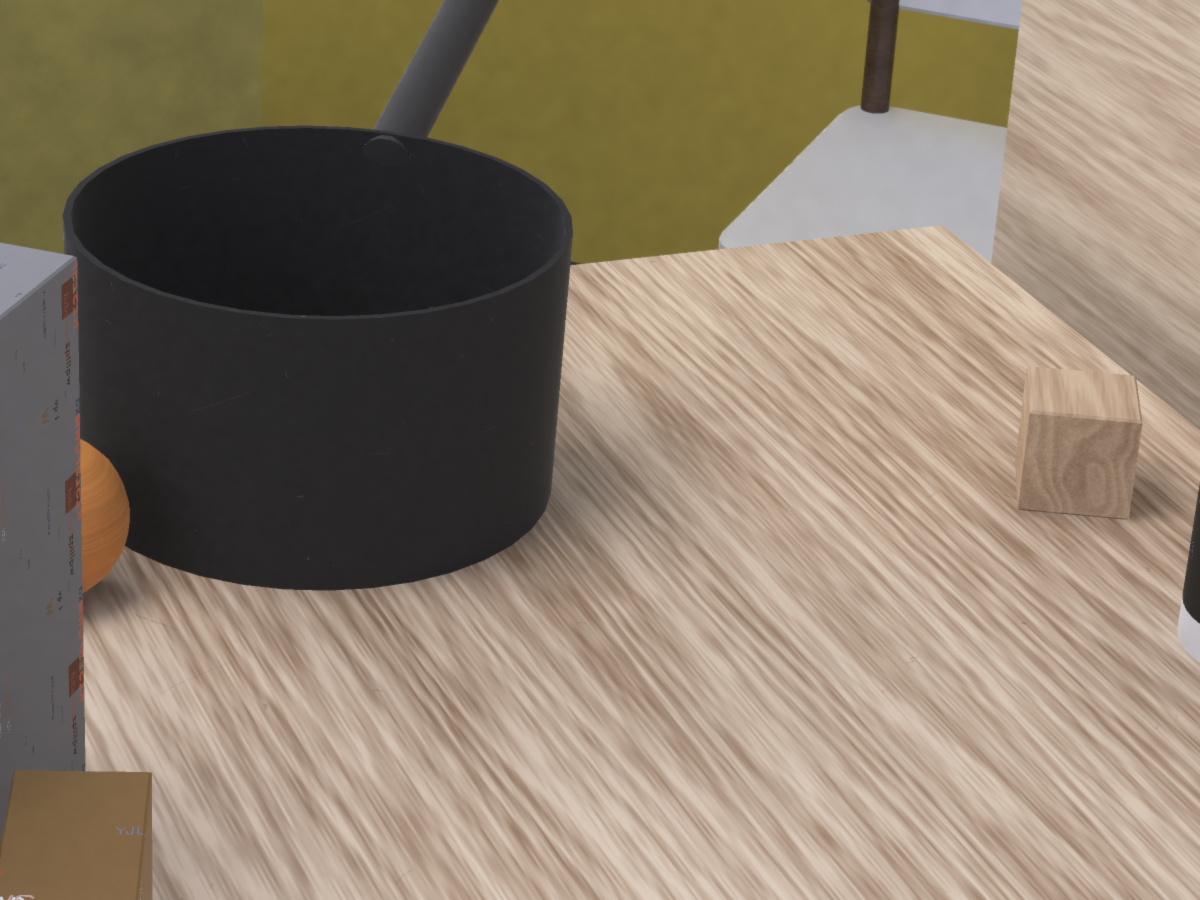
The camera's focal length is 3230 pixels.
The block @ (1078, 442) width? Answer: Maybe 0.05 m.
